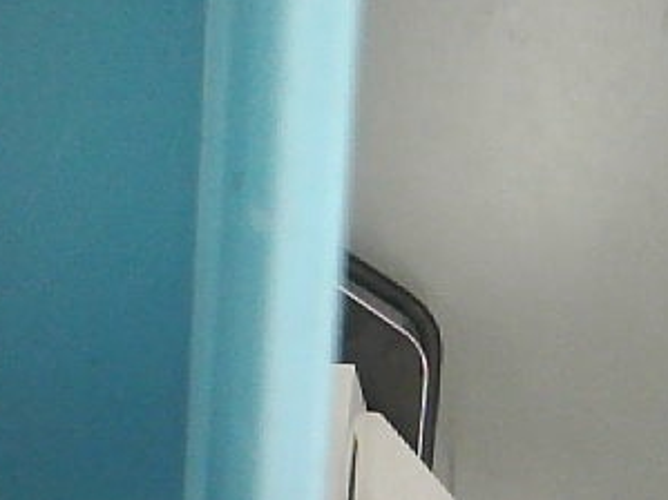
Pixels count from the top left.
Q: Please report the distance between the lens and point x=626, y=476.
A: 99.0 centimeters
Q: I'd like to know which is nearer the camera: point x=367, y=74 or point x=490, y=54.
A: Point x=490, y=54
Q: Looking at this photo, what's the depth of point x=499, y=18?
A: 104.1 centimeters
